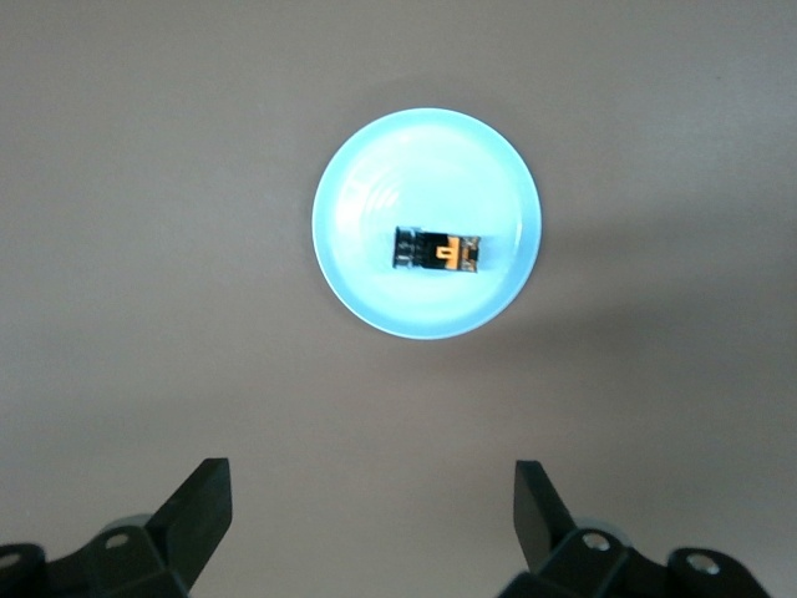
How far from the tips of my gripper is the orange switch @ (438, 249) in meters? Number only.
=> 0.236
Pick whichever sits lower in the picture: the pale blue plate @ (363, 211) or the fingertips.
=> The fingertips.
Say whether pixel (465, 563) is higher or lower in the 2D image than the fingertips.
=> Lower.
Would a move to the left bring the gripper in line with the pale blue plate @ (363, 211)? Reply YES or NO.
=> YES.
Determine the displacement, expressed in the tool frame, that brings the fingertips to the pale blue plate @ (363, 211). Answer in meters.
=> 0.023 left, then 0.118 up, then 0.250 forward
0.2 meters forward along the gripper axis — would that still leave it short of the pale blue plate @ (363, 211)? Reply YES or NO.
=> YES.
